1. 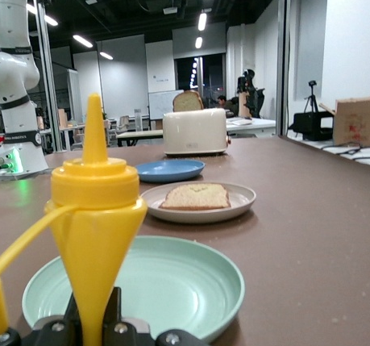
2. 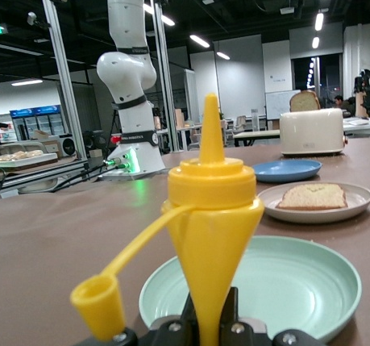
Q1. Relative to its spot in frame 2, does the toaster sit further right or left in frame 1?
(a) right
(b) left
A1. (b) left

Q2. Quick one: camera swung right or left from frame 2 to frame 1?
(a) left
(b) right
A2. (b) right

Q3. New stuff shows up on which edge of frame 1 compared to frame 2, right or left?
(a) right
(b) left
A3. (a) right

